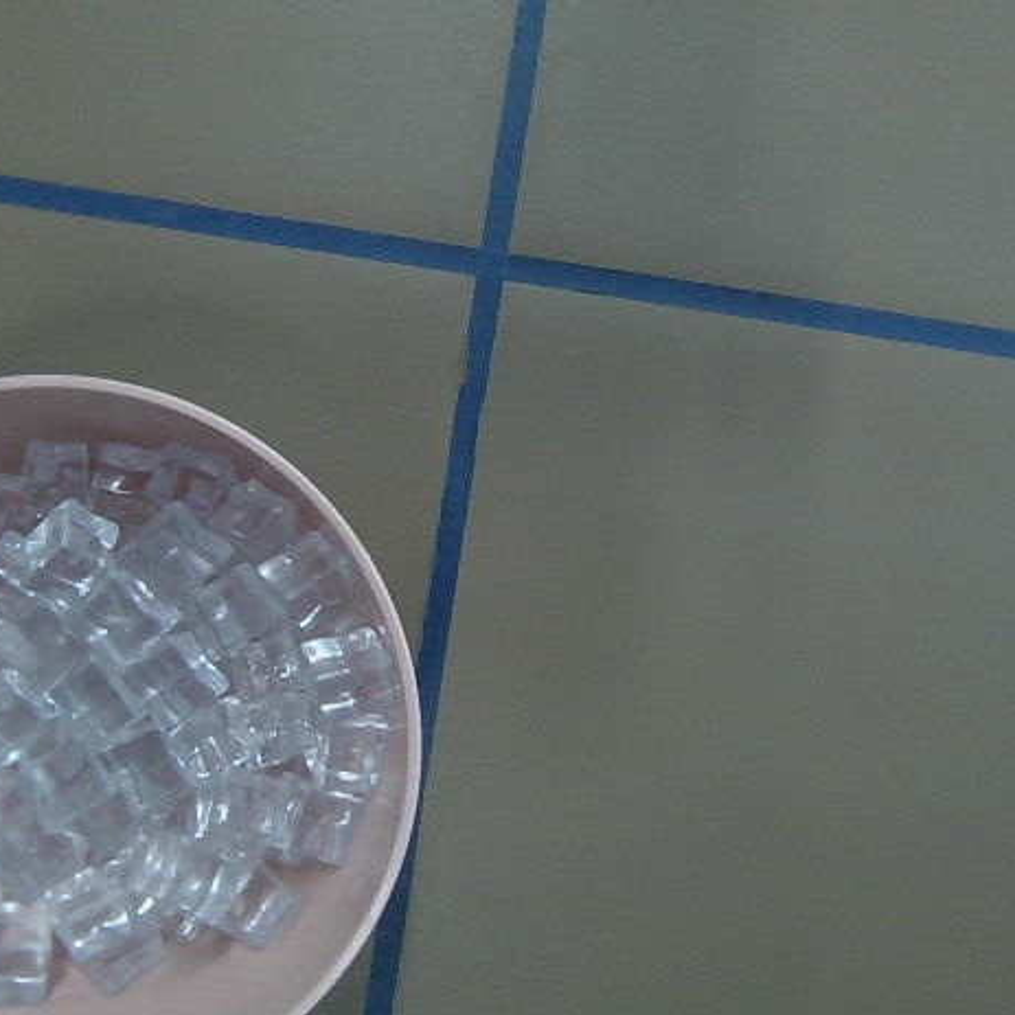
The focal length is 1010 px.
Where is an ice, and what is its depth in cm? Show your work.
Location: (14, 952)
Edges: (12, 1004), (17, 903)
Span in the image = √((17 - 12)² + (1004 - 903)²) = 101 px
True span ≈ 3.0 cm
Distance = focal length × true span / span in the image = 1010 × 3.0 / 101 = 30.0 cm
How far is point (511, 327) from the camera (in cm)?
37.3
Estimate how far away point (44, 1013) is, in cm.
31.4
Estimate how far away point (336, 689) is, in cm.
31.9
